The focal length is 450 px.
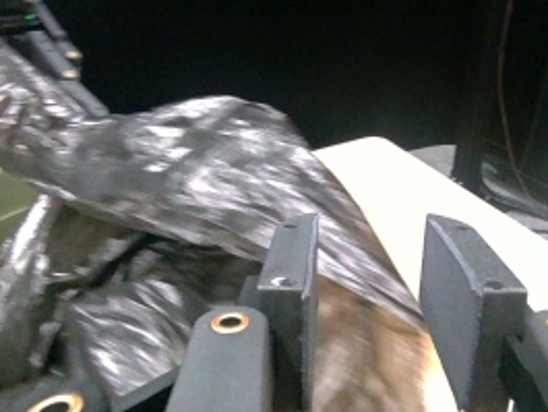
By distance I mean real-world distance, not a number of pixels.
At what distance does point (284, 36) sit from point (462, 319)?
130.2 centimetres

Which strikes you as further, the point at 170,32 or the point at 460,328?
the point at 170,32

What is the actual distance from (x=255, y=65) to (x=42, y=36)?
0.997m

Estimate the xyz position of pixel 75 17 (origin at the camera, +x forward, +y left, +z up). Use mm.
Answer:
(1079, 443, 424)

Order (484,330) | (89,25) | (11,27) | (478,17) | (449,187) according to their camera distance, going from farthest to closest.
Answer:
(478,17), (89,25), (449,187), (11,27), (484,330)

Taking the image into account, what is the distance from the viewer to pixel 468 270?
7.5cm

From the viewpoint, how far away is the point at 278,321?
73 millimetres

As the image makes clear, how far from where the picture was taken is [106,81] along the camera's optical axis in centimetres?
116.1

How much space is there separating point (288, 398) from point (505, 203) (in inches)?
72.08

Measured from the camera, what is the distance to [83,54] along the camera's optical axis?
3.635 feet

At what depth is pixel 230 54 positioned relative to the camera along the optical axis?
4.078ft

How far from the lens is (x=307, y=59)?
1335 mm

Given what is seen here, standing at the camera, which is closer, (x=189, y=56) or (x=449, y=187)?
(x=449, y=187)

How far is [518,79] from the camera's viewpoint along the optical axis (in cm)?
146.7

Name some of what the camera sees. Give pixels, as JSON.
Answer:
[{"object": "crumpled black plastic bag", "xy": [168, 177]}]

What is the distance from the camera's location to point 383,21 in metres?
1.385

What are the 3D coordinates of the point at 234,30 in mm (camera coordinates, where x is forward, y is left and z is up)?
(1218, 100, 464)
